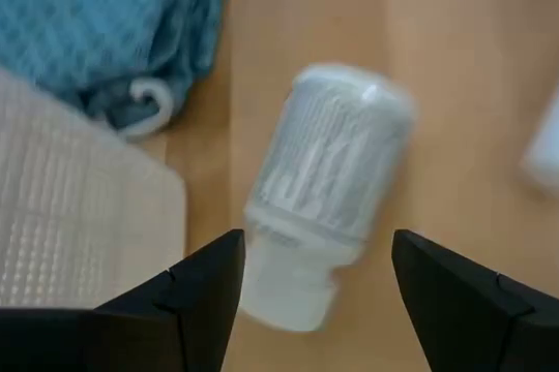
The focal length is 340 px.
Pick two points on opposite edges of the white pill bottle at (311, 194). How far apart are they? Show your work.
Physical size: about 4.6 cm
Edge pixels: (259, 175), (374, 219)
Size in the image = sqrt((374 - 259)^2 + (219 - 175)^2) = 123 px
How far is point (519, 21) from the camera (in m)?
0.151
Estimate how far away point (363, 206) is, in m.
0.118
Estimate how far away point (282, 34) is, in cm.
20.1
